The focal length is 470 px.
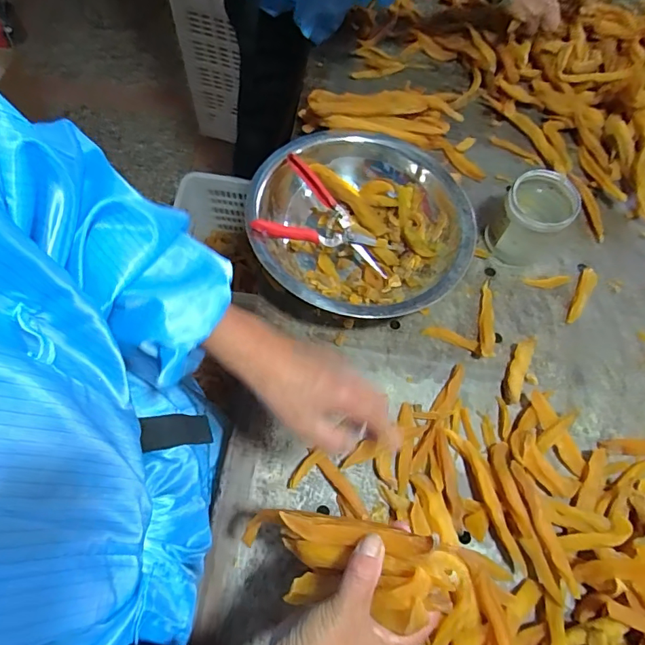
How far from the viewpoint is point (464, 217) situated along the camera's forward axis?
60.2cm

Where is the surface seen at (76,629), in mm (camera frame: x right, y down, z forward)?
(-104, 130, 188)

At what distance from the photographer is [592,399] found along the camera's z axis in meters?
0.582

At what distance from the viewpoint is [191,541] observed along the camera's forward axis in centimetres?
38.0

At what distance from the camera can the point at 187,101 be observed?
1.685 m

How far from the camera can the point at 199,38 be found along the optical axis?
1.383 m

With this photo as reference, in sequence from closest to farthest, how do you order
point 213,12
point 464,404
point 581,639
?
point 581,639, point 464,404, point 213,12

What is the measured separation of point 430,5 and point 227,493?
0.879 m

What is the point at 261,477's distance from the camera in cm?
51.4

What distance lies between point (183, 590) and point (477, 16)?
0.918 metres

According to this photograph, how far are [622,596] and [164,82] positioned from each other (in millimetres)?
1901

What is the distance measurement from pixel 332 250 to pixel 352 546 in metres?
0.404

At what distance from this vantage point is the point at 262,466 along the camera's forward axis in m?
0.520

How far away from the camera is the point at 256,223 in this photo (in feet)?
1.796

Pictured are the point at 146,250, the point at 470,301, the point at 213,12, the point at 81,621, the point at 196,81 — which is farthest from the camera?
the point at 196,81

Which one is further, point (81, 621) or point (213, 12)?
point (213, 12)

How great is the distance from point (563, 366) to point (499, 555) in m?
0.242

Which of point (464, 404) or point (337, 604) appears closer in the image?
point (337, 604)

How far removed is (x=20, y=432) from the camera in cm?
18.2

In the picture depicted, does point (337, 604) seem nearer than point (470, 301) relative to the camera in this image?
Yes

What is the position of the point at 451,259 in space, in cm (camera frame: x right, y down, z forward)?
(15.9, -7.7, 59.3)

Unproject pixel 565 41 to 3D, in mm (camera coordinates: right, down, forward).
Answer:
(391, -451, 804)

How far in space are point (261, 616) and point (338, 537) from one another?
21.5cm
